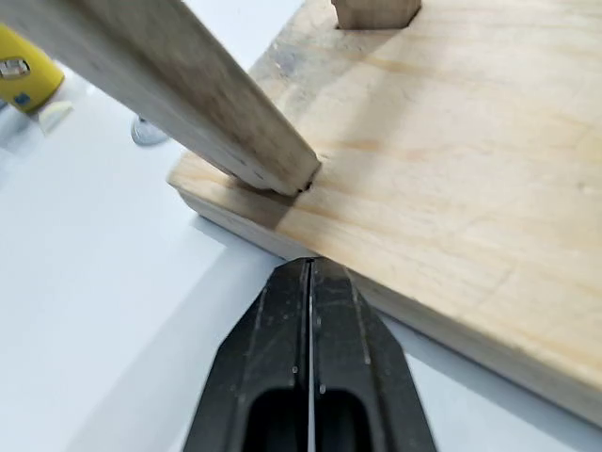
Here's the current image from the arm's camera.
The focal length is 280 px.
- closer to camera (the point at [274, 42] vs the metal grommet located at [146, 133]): the point at [274, 42]
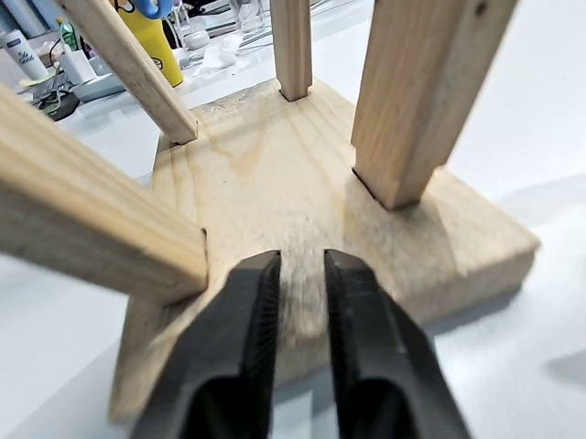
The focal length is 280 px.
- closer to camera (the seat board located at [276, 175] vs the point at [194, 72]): the seat board located at [276, 175]
